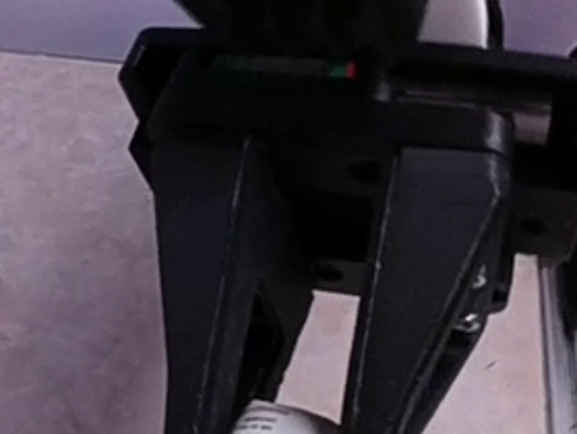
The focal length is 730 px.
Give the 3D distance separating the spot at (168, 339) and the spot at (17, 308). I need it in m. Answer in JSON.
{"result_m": 0.32}

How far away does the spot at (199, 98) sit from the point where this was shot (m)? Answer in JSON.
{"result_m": 0.14}

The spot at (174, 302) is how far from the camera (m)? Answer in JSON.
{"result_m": 0.13}

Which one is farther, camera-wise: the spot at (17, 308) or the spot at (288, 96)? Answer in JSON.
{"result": "spot at (17, 308)"}

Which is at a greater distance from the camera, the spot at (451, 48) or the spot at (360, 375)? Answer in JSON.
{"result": "spot at (451, 48)"}

